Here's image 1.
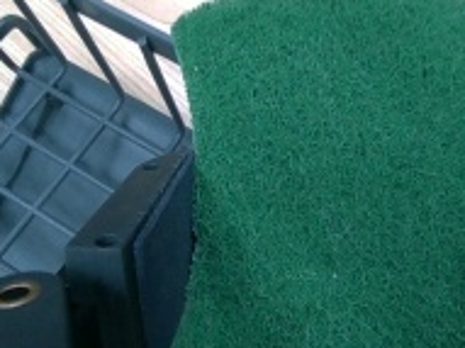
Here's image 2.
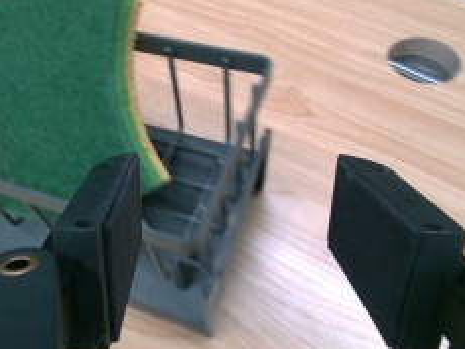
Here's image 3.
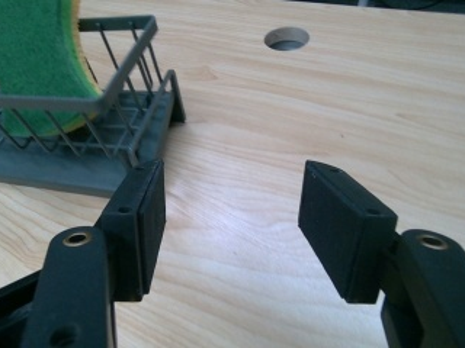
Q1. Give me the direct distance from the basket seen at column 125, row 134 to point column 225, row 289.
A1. 13 centimeters

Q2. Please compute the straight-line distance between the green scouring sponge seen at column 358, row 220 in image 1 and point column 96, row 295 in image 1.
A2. 4 centimeters

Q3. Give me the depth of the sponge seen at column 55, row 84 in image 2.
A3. 18 centimeters

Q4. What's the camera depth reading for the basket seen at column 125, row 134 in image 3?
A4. 23 centimeters

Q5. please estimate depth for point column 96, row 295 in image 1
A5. 7 centimeters

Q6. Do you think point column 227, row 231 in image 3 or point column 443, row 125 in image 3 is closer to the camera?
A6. point column 227, row 231 in image 3

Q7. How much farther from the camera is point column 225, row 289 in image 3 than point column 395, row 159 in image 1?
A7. 11 centimeters

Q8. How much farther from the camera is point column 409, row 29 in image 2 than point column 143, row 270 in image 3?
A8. 27 centimeters

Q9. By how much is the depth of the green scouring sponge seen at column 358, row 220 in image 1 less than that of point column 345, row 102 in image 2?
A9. 22 centimeters

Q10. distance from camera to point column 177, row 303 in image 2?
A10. 21 centimeters

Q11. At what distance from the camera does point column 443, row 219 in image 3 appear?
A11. 22 centimeters

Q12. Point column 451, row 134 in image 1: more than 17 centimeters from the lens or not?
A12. no

